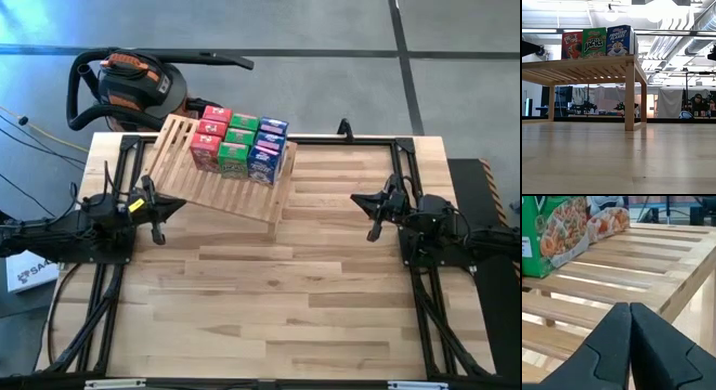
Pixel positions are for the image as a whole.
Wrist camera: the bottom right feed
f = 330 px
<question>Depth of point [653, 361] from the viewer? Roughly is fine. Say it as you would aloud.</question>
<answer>Seventy-six millimetres.</answer>
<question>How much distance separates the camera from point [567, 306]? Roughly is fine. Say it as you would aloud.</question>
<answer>One hundred seventy-four millimetres.</answer>
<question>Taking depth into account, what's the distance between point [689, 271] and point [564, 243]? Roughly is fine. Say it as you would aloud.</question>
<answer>Ninety millimetres.</answer>
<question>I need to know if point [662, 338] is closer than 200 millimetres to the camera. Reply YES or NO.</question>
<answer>YES.</answer>
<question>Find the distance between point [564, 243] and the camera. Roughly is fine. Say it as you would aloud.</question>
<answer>Two hundred thirty-five millimetres.</answer>
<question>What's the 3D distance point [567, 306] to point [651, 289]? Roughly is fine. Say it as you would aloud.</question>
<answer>Fifty millimetres.</answer>
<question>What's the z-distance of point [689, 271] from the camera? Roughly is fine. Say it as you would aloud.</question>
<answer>Two hundred sixteen millimetres.</answer>
